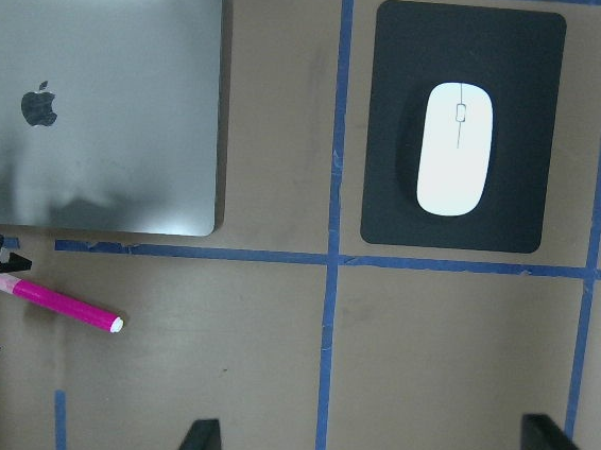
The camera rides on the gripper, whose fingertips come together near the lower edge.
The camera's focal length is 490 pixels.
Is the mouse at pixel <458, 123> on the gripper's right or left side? That's right.
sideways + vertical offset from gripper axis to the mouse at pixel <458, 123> Move 3.7in to the right and 5.3in up.
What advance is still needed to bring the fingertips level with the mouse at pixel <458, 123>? About 10.6in, forward only.
